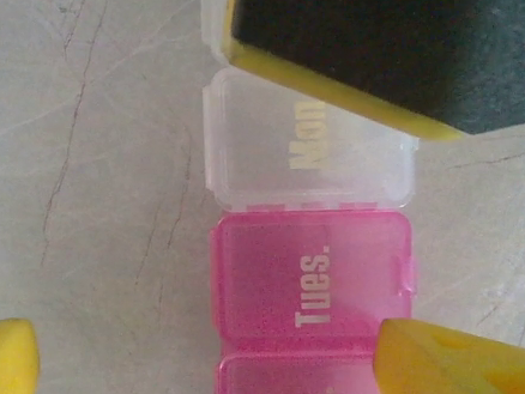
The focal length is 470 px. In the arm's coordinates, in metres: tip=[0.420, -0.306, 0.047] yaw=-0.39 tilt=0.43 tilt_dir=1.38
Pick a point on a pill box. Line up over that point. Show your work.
Pill box: at (312, 273)
Spot straight below the gripper: (208, 335)
Error right in the image ≈ 0.020 m
Error up in the image ≈ 0.014 m
Image right, in the arm's axes = (cos(yaw), sin(yaw)) = (cos(-0.39), sin(-0.39)) = (0.925, -0.380)
Image up, in the arm's axes = (-sin(yaw), cos(yaw)) = (0.380, 0.925)
Move = error right * image right + error up * image up = 0.020 * (0.925, -0.380) + 0.014 * (0.380, 0.925) = (0.024, 0.005) m
Goal = tip + move = (0.420, -0.306) + (0.024, 0.005) = (0.444, -0.301) m
Distance to move = sqrt(0.024^2 + 0.005^2) = 0.025 m
Lined up before moving (within 0.02 m)? 0.025 >= 0.02, so no
